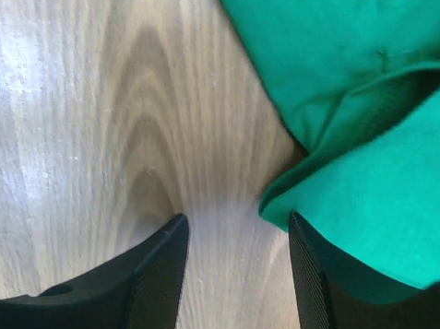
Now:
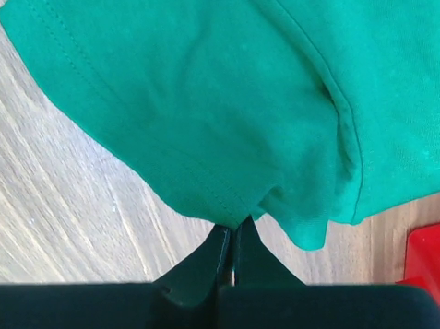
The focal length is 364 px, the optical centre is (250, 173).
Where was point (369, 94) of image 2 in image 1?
hidden
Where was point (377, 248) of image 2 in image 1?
out of view
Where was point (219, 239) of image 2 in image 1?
on the gripper
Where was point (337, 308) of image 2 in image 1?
on the gripper
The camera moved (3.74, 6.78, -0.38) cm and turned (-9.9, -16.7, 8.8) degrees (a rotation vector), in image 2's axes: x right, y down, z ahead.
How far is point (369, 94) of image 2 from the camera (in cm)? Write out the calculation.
In image 1: hidden, so can't triangulate
Depth by eye: about 18.2 cm
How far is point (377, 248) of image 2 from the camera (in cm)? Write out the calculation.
In image 1: out of view, so can't triangulate
Depth by eye: about 25.5 cm
